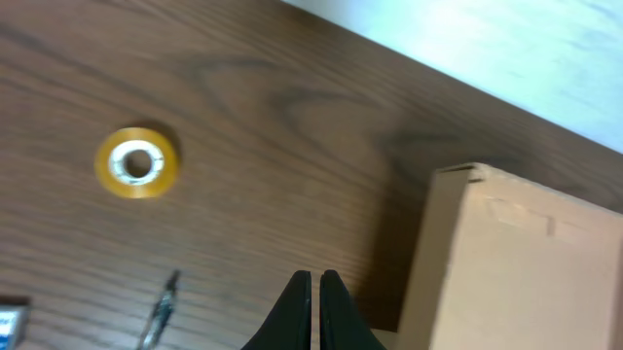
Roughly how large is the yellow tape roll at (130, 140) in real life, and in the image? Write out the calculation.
Physical size ≈ 5.5 cm
Edges: (136, 127), (136, 197)
Apparent size = 197 - 127 = 70 px
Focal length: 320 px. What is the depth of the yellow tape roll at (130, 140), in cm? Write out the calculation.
Distance = focal length * physical size / apparent size = 320 * 5.5 / 70 = 25.1 cm
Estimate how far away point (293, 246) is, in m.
0.292
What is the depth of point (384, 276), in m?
0.315
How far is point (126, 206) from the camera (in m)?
0.256
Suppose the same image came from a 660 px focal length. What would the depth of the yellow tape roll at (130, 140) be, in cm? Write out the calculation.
Distance = focal length * physical size / apparent size = 660 * 5.5 / 70 = 51.9 cm
